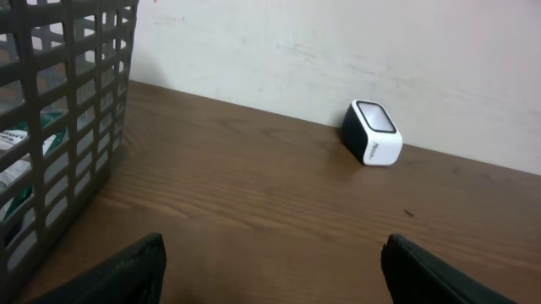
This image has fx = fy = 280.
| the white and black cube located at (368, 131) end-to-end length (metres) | 0.142 |
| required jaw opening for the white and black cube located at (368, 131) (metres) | 0.101 |
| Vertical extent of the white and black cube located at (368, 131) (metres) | 0.085 |
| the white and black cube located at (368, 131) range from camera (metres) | 0.505 |
